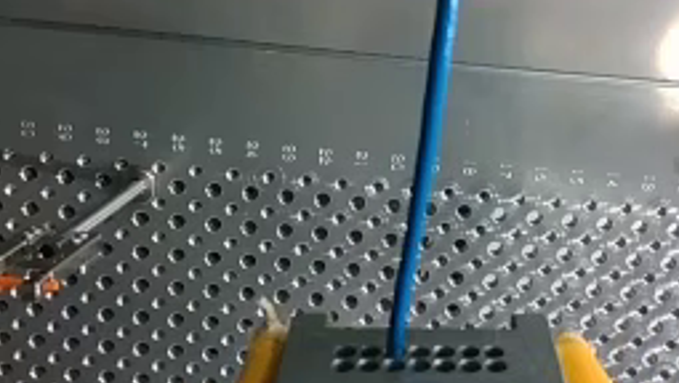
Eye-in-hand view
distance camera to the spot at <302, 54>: 17.0 in.
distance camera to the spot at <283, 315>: 18.5 in.
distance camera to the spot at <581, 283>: 17.7 in.
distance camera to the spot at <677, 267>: 17.5 in.
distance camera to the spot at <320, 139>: 17.4 in.
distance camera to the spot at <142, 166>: 17.8 in.
